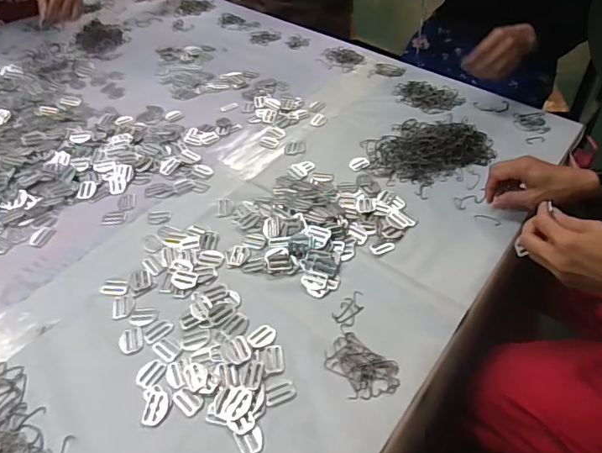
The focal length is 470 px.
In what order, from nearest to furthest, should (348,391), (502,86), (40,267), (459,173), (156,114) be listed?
1. (348,391)
2. (40,267)
3. (459,173)
4. (156,114)
5. (502,86)

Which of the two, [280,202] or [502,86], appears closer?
[280,202]

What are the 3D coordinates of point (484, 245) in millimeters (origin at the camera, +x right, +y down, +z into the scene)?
(250, 26, 629)

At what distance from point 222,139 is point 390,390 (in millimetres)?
505

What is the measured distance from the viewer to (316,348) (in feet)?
1.80

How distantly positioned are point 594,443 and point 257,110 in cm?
71.1

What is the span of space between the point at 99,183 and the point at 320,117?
37.7 centimetres

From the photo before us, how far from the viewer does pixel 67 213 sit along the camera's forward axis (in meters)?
0.72

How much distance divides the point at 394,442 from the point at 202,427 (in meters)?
0.19

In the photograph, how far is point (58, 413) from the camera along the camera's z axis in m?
0.53

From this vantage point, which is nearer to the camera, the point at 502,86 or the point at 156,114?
the point at 156,114

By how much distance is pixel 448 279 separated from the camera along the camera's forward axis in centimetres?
59.7

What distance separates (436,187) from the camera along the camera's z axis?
707 mm

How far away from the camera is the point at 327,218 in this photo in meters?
0.65

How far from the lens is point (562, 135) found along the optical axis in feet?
2.53

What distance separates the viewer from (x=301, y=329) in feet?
1.86

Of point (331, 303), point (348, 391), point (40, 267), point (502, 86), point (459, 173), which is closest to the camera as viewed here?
point (348, 391)

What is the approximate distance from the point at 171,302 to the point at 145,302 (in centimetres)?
3.2

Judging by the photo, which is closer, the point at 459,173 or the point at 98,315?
the point at 98,315

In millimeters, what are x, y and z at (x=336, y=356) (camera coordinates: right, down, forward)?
(41, 144, 538)

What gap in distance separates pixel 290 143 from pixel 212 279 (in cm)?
28.9

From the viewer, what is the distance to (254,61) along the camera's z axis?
1008mm

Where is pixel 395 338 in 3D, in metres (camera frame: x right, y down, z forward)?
(0.110, 0.127, 0.548)
